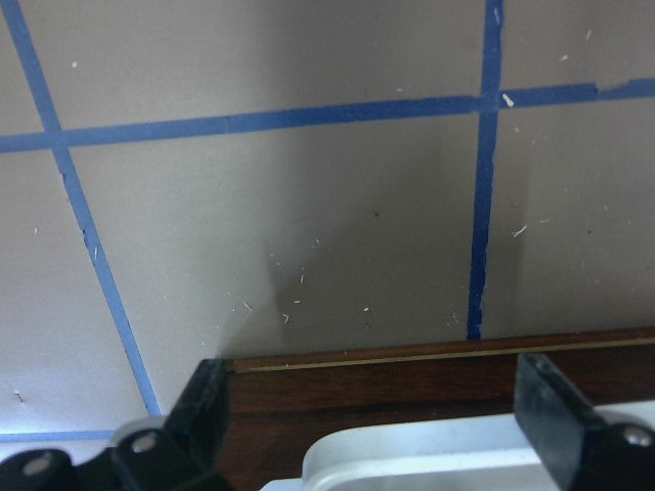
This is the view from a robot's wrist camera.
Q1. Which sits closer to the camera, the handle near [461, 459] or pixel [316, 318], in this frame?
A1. the handle near [461, 459]

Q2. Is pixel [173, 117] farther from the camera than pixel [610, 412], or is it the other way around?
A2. pixel [173, 117]

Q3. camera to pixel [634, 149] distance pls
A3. approximately 262 millimetres

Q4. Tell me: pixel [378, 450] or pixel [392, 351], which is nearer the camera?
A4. pixel [378, 450]

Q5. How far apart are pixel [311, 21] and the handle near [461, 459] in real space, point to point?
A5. approximately 219 millimetres

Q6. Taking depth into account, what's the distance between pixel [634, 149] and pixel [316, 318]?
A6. approximately 213 millimetres

